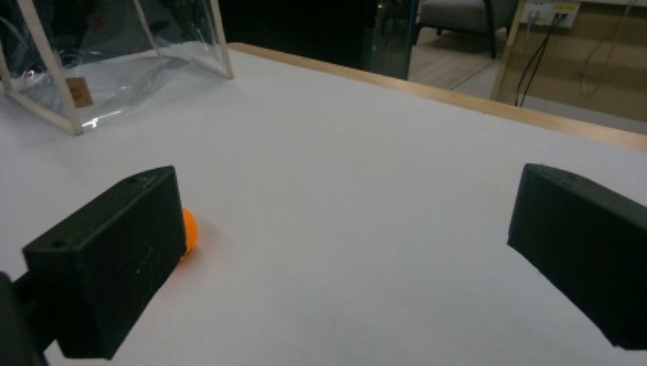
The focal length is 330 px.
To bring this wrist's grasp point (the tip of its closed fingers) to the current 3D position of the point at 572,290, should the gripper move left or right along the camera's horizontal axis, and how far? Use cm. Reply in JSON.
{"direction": "right", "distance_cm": 4.7}

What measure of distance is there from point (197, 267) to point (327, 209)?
0.102 meters

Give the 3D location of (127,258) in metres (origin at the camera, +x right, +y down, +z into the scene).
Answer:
(-0.039, 0.015, 0.066)

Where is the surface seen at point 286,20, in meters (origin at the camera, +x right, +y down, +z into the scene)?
(-0.153, -0.677, 1.378)

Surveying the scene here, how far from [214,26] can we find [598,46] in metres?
1.378

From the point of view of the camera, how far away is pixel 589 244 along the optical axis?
0.069 m

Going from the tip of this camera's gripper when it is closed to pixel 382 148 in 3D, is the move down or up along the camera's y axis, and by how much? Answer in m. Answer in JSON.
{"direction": "up", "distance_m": 0.041}

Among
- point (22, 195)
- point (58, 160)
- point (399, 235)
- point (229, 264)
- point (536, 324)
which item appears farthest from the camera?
point (58, 160)

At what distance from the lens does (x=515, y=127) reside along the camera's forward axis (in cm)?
37.5

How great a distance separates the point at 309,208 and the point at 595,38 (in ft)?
4.754

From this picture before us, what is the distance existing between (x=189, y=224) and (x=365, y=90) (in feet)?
1.091

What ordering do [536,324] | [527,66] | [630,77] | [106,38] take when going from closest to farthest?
[536,324] → [106,38] → [630,77] → [527,66]

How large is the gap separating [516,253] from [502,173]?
10.1 cm

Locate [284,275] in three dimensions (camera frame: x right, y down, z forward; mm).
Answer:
(-24, 59, 211)

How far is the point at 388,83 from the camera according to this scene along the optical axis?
0.534 meters

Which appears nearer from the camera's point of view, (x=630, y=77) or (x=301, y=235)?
(x=301, y=235)

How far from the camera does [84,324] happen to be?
0.057 meters

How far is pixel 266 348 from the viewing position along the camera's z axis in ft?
0.565

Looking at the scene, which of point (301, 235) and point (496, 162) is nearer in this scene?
point (301, 235)

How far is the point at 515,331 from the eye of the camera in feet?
0.586

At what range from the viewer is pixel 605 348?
0.171 metres

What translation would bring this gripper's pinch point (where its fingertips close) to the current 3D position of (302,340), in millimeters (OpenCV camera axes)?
(-19, 78, 63)

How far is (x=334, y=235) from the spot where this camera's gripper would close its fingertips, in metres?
0.130

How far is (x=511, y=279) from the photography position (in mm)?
206

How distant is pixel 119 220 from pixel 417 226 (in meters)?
0.214

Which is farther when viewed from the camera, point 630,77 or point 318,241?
point 630,77

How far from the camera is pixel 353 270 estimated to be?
0.213m
